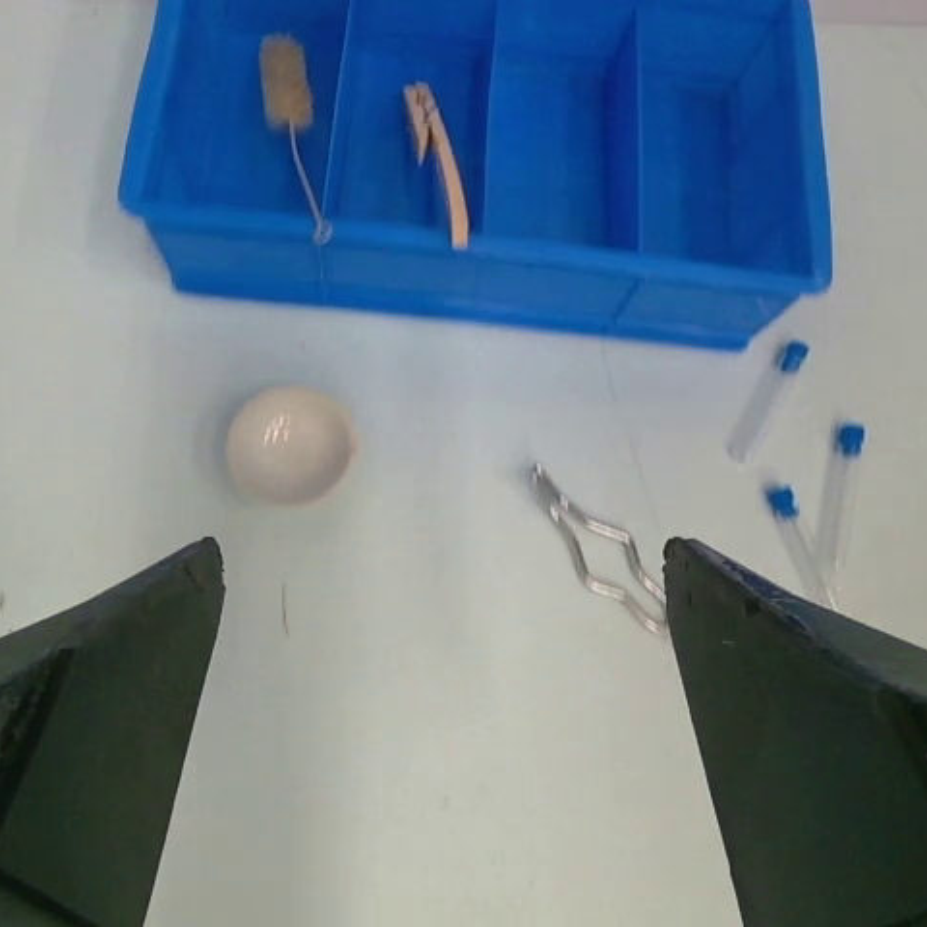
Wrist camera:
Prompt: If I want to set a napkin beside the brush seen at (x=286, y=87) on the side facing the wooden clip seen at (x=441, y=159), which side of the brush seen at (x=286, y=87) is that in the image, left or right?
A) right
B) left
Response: A)

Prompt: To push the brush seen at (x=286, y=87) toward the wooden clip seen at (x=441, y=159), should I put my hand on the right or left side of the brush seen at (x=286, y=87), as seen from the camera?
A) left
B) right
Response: A)

